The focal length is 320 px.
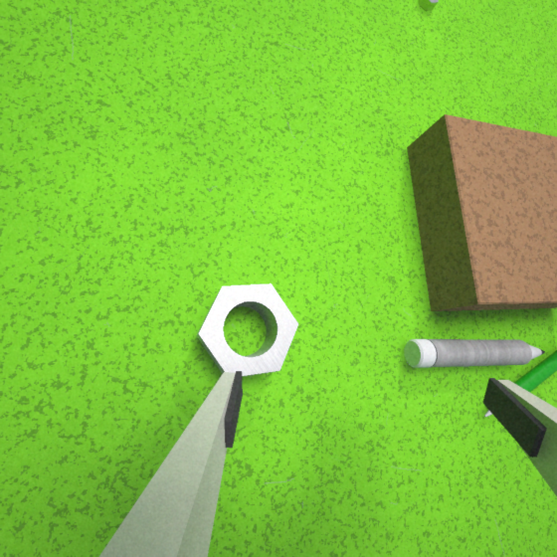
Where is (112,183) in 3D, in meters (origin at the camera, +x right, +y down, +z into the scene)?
(-0.080, -0.046, 0.155)

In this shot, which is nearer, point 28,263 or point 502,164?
point 28,263

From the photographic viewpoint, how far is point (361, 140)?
0.206 m

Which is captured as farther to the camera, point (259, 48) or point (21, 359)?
point (259, 48)

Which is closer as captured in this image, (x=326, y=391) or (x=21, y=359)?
(x=21, y=359)

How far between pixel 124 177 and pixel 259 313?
0.094 m

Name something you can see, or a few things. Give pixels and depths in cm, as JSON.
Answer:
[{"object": "pen", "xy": [537, 374], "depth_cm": 19.9}, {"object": "nut", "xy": [273, 320], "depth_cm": 14.9}, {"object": "box", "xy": [486, 215], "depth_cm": 17.7}, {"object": "marker", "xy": [468, 352], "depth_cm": 17.8}]

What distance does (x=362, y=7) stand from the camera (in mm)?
232

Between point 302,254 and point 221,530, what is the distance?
134 millimetres

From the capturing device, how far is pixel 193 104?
0.176m

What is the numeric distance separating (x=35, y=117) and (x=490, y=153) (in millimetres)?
243

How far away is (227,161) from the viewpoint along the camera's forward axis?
0.175m

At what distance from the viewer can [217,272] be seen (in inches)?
6.34

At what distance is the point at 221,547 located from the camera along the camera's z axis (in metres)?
0.137

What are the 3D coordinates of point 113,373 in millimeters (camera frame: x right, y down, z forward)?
(-71, 41, 139)

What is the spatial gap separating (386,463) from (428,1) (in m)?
0.325

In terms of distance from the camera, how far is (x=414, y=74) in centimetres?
23.4

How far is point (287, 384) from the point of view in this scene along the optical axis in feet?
0.524
